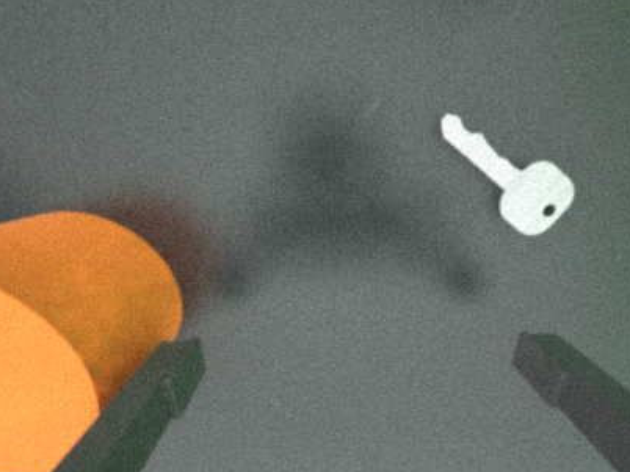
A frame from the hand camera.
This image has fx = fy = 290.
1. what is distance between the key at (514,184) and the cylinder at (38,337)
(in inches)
4.6 in
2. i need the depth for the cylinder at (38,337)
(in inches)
2.3 in
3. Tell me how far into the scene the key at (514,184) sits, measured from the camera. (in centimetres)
8.1 cm
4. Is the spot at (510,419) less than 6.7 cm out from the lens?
no
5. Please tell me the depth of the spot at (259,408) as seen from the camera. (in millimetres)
110 mm
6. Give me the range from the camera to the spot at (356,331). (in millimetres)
99 mm
